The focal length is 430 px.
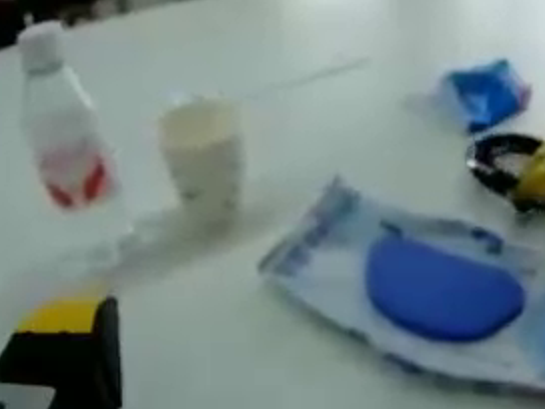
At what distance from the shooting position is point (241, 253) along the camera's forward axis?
31.2cm

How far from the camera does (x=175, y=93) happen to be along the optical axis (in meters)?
0.541

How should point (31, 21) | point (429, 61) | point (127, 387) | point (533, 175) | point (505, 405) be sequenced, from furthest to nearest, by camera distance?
point (31, 21) → point (429, 61) → point (533, 175) → point (127, 387) → point (505, 405)

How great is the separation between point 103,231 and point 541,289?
0.327 m

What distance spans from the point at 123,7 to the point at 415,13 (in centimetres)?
251.5

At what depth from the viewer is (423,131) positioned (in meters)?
0.418

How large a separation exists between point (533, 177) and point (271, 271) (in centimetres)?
20.9

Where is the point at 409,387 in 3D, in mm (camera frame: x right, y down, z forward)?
(70, 106, 215)

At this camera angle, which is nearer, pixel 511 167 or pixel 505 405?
pixel 505 405

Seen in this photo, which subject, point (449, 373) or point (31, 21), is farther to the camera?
point (31, 21)

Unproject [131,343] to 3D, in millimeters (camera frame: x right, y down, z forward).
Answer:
(-94, 92, 256)

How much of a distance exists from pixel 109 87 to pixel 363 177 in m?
0.411

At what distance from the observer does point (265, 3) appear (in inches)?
35.40

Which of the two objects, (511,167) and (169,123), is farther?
(511,167)

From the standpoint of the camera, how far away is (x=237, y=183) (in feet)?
1.066

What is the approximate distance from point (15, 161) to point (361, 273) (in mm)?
406

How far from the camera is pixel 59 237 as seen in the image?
0.336 metres

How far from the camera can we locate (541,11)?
80.1 centimetres

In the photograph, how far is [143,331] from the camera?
10.36 inches

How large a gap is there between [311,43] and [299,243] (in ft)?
1.541

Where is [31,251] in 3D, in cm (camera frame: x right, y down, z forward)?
(-21.0, 4.9, 32.4)

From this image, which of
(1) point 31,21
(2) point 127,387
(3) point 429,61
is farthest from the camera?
(1) point 31,21

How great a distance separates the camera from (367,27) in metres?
0.716
